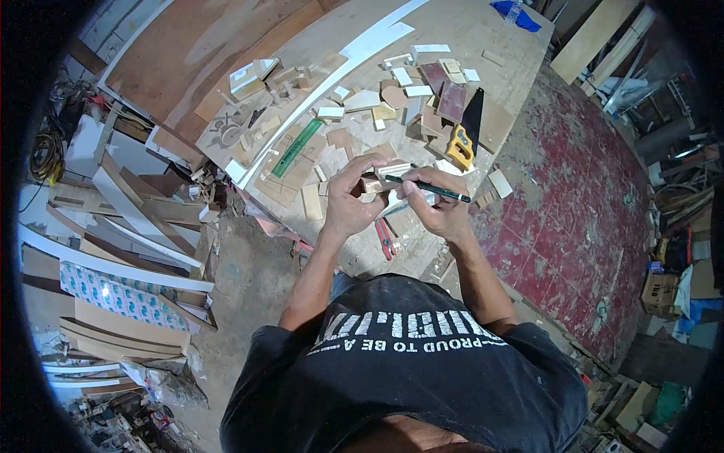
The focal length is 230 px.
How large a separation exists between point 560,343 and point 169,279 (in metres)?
3.066

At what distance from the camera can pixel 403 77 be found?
0.773m

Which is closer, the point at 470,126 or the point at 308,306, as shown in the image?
the point at 308,306

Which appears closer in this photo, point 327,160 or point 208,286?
point 327,160

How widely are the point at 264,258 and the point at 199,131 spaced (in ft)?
3.236

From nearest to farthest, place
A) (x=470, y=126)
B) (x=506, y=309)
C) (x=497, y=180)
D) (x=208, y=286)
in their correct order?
1. (x=506, y=309)
2. (x=470, y=126)
3. (x=497, y=180)
4. (x=208, y=286)

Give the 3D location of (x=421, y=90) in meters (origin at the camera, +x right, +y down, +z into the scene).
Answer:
(0.186, -0.565, 0.776)

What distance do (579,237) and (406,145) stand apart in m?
1.667

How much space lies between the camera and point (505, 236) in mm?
1344

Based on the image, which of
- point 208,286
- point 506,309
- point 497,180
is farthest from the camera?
point 208,286

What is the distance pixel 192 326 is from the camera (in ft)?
4.470

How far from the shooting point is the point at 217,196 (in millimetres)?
1488

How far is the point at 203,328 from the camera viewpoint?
4.628 feet

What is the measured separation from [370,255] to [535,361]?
599 mm

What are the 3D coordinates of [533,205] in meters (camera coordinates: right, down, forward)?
(1.119, -0.202, 1.352)

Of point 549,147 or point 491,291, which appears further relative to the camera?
point 549,147

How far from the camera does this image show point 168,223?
1.252m

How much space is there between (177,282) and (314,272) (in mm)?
1615

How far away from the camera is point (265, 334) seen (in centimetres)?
32.9

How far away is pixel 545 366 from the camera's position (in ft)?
0.617

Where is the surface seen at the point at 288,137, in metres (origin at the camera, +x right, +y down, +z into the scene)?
(-0.324, -0.364, 0.775)

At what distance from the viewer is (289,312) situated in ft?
1.191

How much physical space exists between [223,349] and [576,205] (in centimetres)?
309.7
